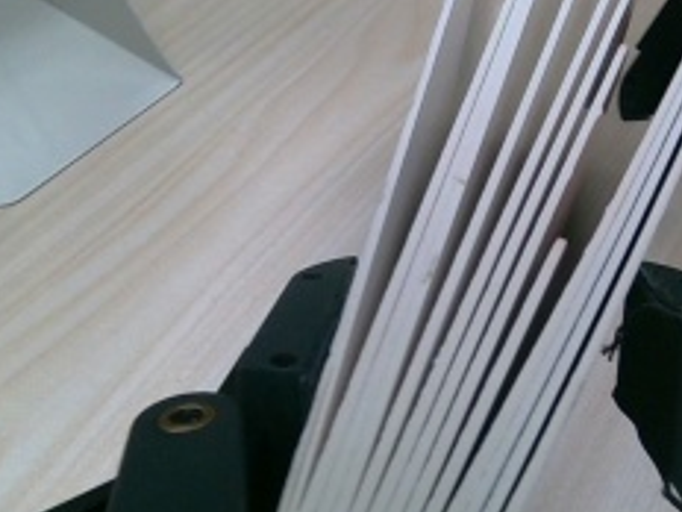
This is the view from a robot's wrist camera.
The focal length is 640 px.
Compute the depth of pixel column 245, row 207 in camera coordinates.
around 23.6 centimeters
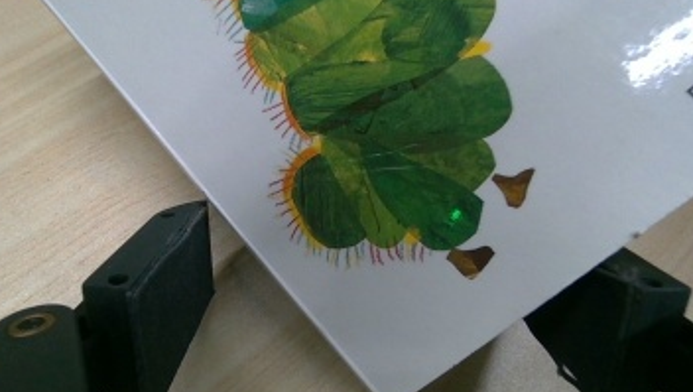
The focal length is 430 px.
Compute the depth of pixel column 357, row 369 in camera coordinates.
around 7.5 centimeters
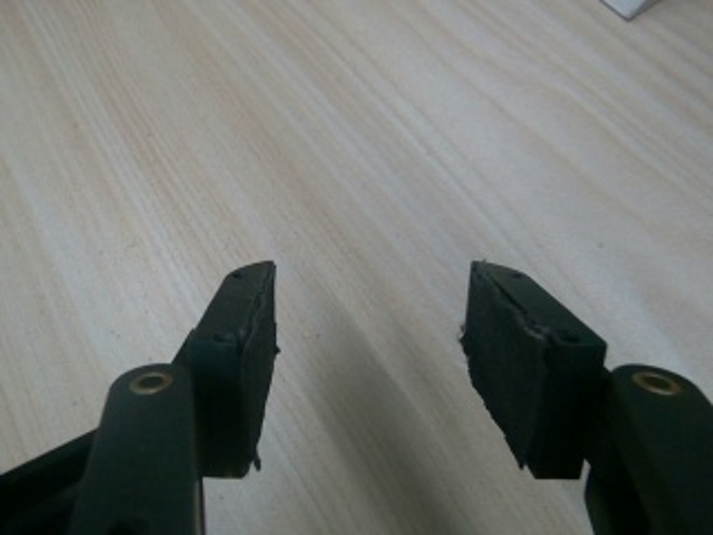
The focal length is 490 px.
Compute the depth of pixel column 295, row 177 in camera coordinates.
around 15.0 centimeters
